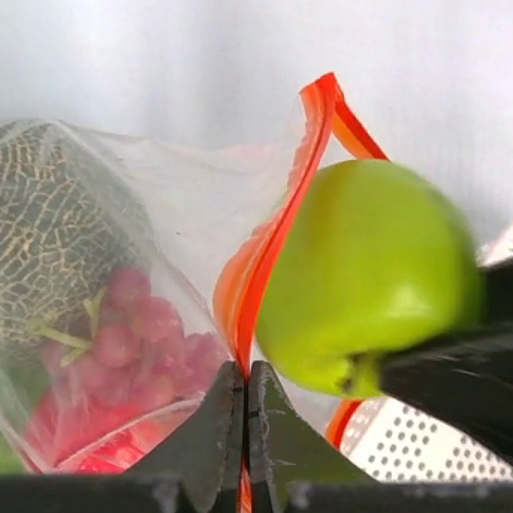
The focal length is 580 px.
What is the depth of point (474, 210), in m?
0.481
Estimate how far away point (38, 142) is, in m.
0.335
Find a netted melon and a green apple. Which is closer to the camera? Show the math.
Netted melon: pixel (17, 225), depth ≈ 32.0 cm
Green apple: pixel (376, 274), depth ≈ 16.7 cm
Compare the depths: 16.7 < 32.0
Closer: green apple
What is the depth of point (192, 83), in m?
0.384
